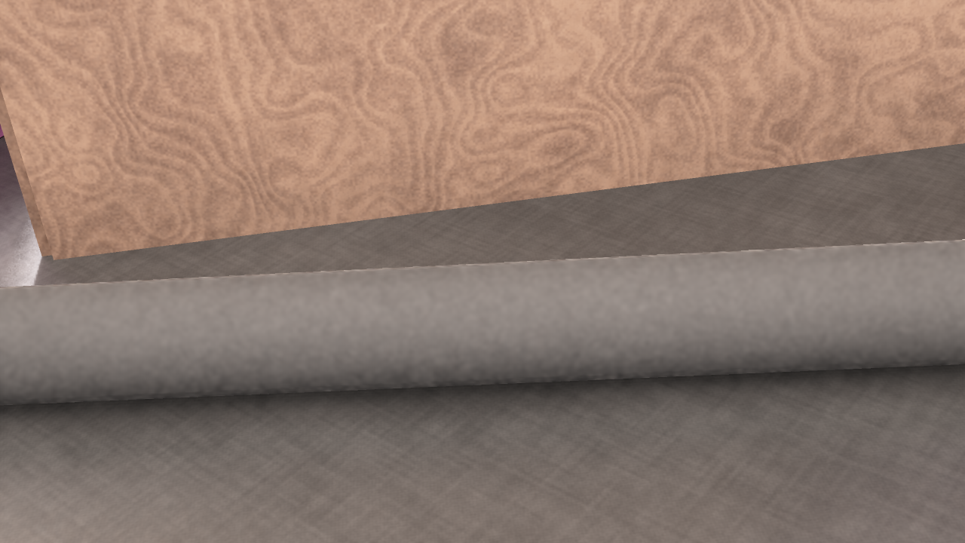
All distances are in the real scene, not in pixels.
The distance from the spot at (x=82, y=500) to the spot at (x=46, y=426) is 3 centimetres.
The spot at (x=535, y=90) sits 30 centimetres from the camera.
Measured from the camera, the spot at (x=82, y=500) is 23 centimetres away.
